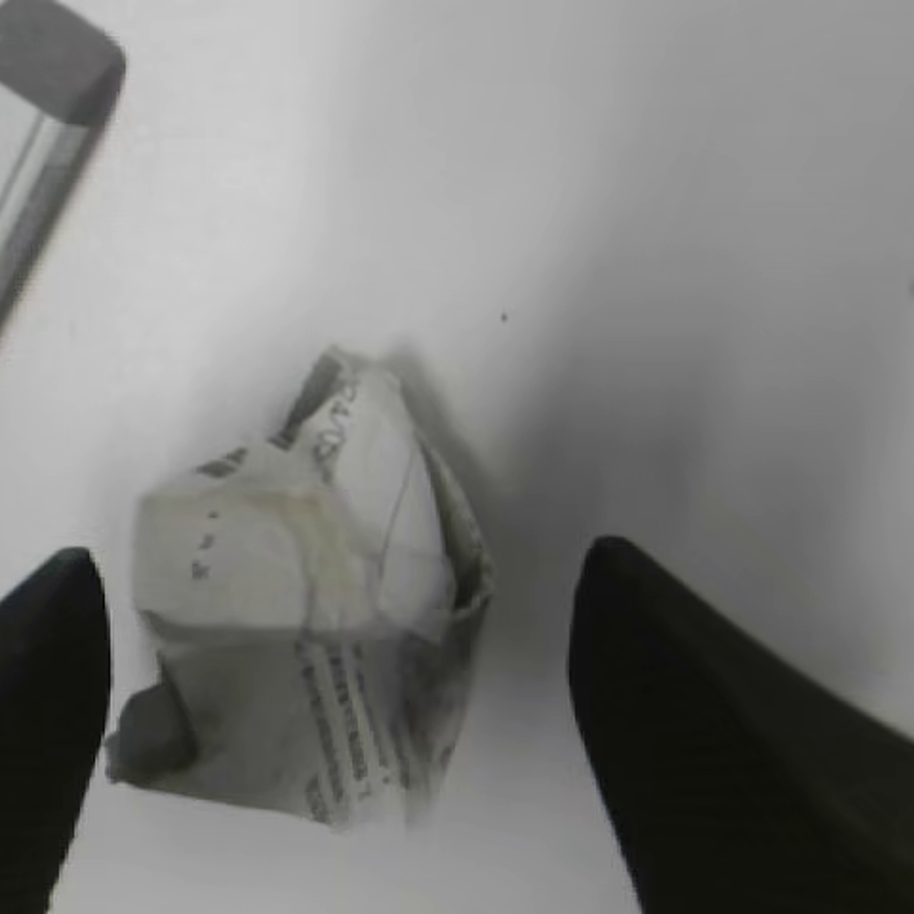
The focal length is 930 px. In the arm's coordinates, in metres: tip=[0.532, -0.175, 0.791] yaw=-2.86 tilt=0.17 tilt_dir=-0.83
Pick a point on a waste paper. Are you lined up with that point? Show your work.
Waste paper: at (313, 631)
Spot straight below the gripper: (342, 617)
Gap right in the image: about -0.003 m
Gap up in the image: about 0.007 m
Image right, in the arm's axes = (cos(yaw), sin(yaw)) = (cos(-2.86), sin(-2.86)) = (-0.961, -0.278)
Image up, in the arm's axes = (-sin(yaw), cos(yaw)) = (0.278, -0.961)
Move = gap right * image right + gap up * image up = -0.003 * (-0.961, -0.278) + 0.007 * (0.278, -0.961) = (0.005, -0.006) m
Target = tip + move = (0.532, -0.175) + (0.005, -0.006) = (0.537, -0.181) m
Length of the move = sqrt(0.005^2 + (-0.006)^2) = 0.008 m
Lined up (within 0.02 m)? 0.008 < 0.02, so yes
